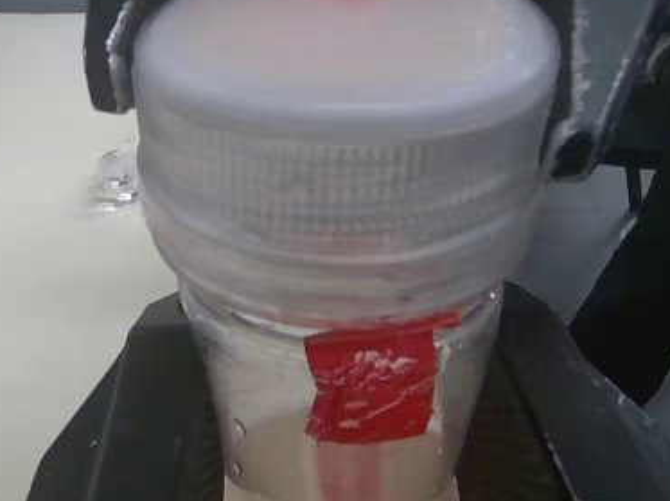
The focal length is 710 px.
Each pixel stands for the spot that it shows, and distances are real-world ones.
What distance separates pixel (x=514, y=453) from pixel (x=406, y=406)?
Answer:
1.1 centimetres.
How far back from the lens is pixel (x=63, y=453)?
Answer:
6.1 centimetres.
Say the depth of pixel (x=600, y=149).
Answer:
6.4 centimetres.
